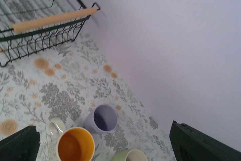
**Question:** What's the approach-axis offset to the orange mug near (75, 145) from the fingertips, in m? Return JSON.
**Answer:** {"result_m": 0.221}

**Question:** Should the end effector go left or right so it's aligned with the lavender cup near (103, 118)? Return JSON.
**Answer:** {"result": "left"}

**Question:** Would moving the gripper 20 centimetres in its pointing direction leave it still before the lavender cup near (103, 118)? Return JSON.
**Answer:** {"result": true}

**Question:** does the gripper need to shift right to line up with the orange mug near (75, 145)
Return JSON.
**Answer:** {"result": false}

